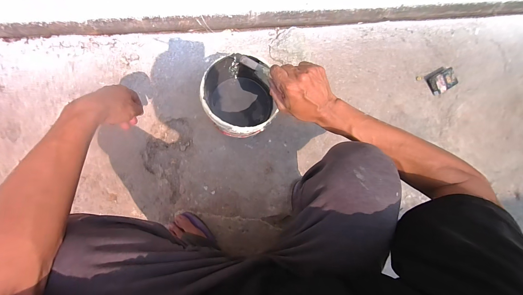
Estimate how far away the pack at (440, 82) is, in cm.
73.5
